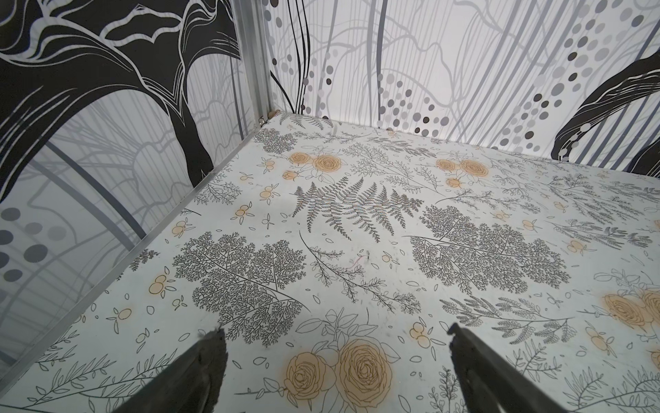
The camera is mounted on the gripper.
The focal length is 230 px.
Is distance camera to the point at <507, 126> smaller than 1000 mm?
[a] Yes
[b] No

a

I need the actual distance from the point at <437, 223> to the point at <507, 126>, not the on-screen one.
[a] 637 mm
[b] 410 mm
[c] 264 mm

c

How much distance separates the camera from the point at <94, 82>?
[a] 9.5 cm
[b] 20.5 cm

b

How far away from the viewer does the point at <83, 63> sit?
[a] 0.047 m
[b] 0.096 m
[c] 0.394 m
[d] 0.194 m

d

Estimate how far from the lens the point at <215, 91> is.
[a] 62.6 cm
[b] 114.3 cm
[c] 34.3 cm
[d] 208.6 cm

c

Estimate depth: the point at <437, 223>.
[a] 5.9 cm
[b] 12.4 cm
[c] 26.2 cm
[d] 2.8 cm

c

